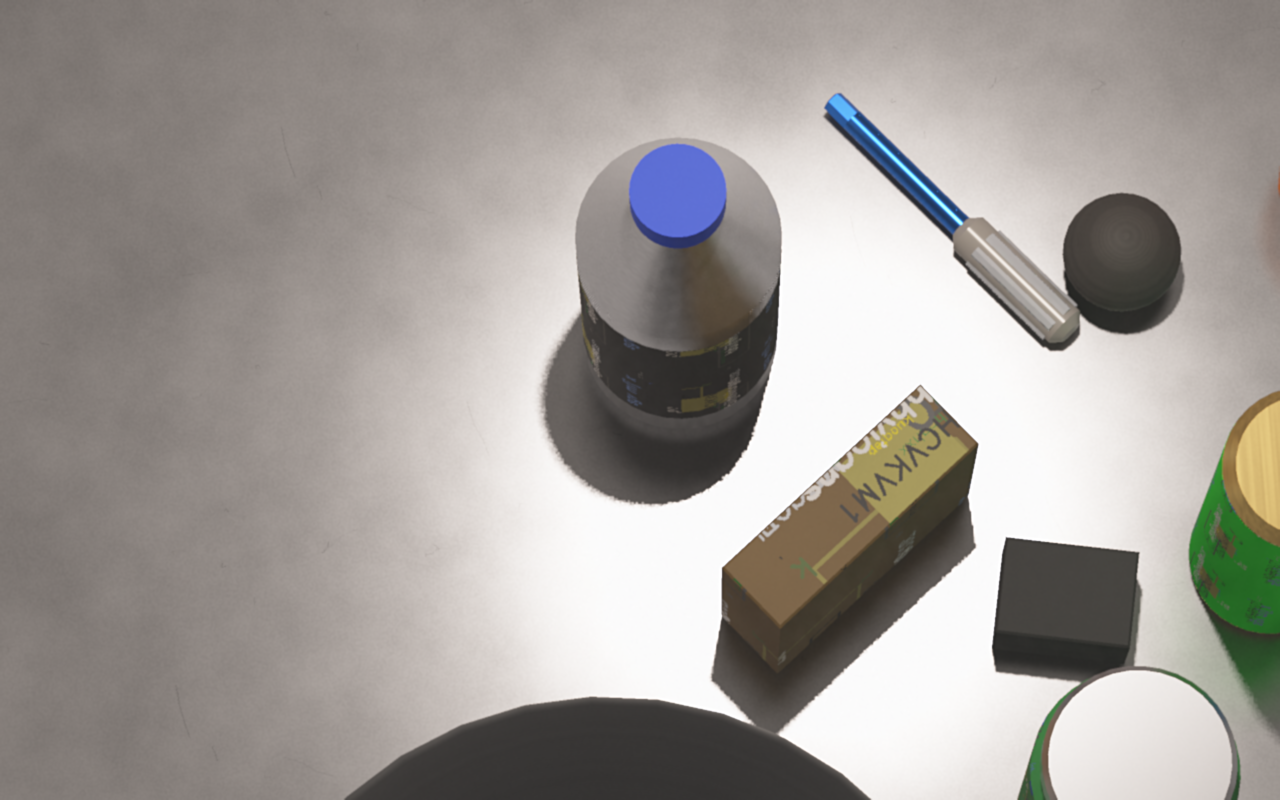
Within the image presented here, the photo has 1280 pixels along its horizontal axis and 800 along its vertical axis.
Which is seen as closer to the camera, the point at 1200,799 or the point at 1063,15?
the point at 1200,799

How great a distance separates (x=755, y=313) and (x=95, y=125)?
268 mm

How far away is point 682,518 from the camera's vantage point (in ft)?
6.105

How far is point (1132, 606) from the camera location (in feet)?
5.981

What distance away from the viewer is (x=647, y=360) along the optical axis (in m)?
1.785

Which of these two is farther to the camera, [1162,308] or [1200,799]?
[1162,308]

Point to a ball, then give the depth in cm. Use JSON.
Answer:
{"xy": [1121, 252], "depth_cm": 184.1}

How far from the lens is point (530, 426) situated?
6.132 ft

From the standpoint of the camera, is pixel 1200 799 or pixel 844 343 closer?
pixel 1200 799

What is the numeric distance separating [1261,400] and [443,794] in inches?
11.90

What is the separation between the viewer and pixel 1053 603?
1823 millimetres

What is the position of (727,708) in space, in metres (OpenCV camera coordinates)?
(0.029, 0.103, 1.845)

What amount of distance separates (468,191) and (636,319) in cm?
15.9

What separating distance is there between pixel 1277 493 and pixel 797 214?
237mm

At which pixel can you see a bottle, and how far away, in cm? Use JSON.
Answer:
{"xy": [679, 281], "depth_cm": 173.3}

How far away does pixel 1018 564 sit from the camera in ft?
5.993

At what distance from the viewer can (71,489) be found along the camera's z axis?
1866 mm

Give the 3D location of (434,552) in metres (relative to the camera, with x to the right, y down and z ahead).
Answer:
(-0.069, 0.051, 1.859)

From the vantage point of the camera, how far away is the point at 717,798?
1.823 metres
